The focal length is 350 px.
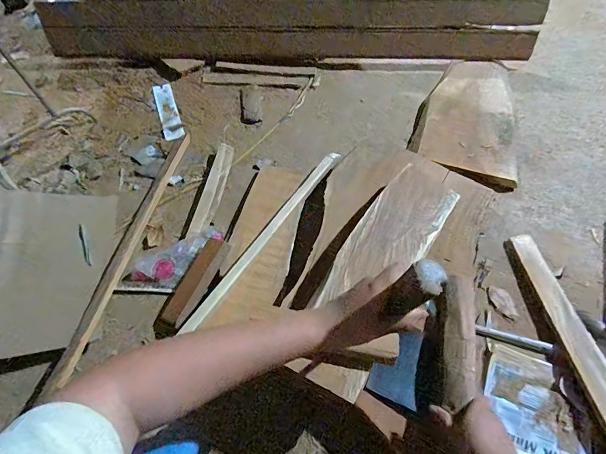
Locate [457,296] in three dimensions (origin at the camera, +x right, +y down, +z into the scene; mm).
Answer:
(264, 118, 595)

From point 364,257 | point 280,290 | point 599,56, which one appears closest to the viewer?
point 364,257

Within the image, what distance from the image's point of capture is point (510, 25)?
1.00m

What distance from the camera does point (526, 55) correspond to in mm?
1039

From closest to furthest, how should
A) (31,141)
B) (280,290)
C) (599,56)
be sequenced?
(280,290) < (31,141) < (599,56)

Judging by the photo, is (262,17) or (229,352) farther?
(262,17)

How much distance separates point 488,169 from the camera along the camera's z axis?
0.81m

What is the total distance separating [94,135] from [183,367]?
0.87 m

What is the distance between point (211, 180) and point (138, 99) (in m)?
0.42

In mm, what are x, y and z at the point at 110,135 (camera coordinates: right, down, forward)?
(-522, -249, 949)

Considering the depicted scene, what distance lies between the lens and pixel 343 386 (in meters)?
0.49

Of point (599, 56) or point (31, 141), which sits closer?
point (31, 141)

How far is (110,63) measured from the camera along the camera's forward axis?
1101 mm

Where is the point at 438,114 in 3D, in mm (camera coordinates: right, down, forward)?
(357, -296, 911)

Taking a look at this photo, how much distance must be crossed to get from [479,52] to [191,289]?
1.06 meters

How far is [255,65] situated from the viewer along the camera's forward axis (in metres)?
1.09

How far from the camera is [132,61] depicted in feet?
3.58

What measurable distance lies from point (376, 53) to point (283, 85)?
0.31 m

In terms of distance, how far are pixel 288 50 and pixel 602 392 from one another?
1.10m

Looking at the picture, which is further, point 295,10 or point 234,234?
point 295,10

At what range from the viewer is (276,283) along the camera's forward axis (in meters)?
0.69

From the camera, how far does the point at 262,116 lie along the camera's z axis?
959 mm

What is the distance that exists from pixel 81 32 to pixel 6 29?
1.322ft
